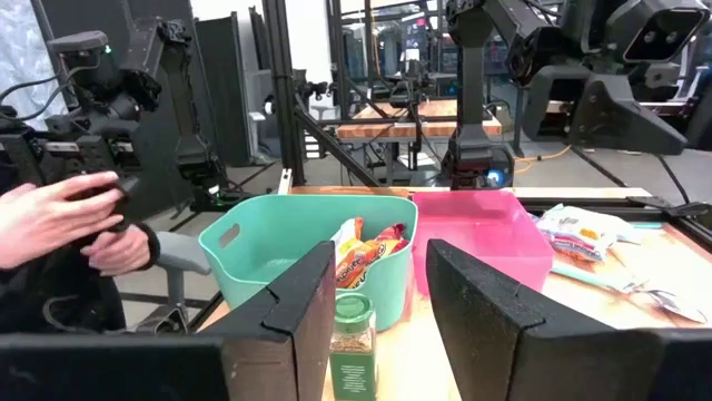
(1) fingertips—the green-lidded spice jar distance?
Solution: Measured from the fingertips, the green-lidded spice jar is 26.4 cm away.
